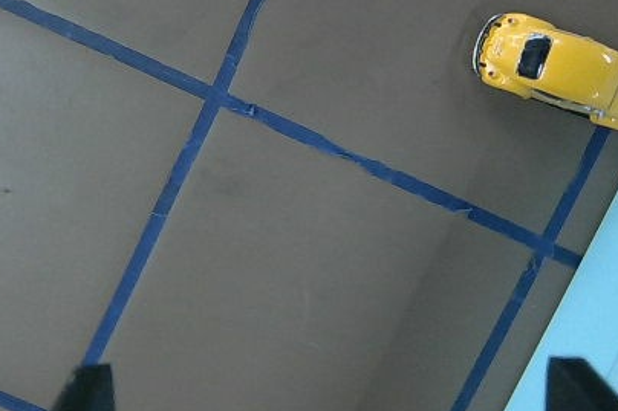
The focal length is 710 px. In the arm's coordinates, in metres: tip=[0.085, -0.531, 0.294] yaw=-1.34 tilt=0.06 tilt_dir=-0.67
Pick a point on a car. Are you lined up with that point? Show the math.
Car: at (533, 60)
Where the gripper would land: (270, 188)
Offset right in the picture ≈ 0.155 m
Offset up in the picture ≈ 0.079 m
Picture right, in the arm's axes = (cos(yaw), sin(yaw)) = (cos(-1.34), sin(-1.34)) = (0.229, -0.973)
Picture up, in the arm's axes = (-sin(yaw), cos(yaw)) = (0.973, 0.229)
Move = offset right × picture right + offset up × picture up = 0.155 × (0.229, -0.973) + 0.079 × (0.973, 0.229) = (0.112, -0.133) m
Target = tip + move = (0.085, -0.531) + (0.112, -0.133) = (0.197, -0.664) m
Distance to move = √(0.112² + (-0.133)²) = 0.174 m
Lined up (within 0.02 m)? 0.174 ≥ 0.02, so no
